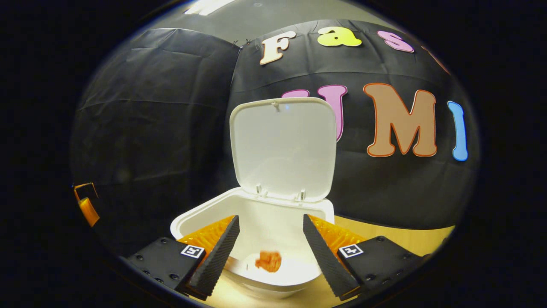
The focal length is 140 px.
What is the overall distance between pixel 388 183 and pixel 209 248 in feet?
1.726

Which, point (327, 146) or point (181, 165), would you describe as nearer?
point (327, 146)

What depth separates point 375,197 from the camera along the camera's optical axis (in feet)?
1.288

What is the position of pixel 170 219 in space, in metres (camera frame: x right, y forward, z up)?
(-0.691, 0.726, -0.411)

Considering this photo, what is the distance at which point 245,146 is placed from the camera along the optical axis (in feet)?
0.941

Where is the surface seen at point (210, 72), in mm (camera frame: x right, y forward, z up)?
(-474, 812, 861)

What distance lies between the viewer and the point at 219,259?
7.7cm

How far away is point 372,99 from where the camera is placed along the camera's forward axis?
33.3 cm

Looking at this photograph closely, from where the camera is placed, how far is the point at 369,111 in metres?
0.364

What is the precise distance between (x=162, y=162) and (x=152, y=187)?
0.687 feet

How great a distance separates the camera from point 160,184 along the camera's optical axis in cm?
70.9

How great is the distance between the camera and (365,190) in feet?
1.371

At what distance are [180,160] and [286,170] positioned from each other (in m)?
0.944

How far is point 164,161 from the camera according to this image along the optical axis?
76.6 cm

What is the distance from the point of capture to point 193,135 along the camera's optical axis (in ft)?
2.994

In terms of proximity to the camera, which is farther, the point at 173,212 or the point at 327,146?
the point at 173,212

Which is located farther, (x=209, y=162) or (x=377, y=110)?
(x=209, y=162)

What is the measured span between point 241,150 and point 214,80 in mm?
981

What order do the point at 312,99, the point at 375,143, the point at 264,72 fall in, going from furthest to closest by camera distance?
the point at 264,72
the point at 375,143
the point at 312,99

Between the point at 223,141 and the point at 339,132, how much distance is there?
0.773m

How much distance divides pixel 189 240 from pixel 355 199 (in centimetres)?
53.7

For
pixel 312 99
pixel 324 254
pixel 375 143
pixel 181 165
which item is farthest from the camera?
pixel 181 165

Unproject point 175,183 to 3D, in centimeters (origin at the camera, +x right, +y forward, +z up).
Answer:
(-67.3, 83.4, -12.8)
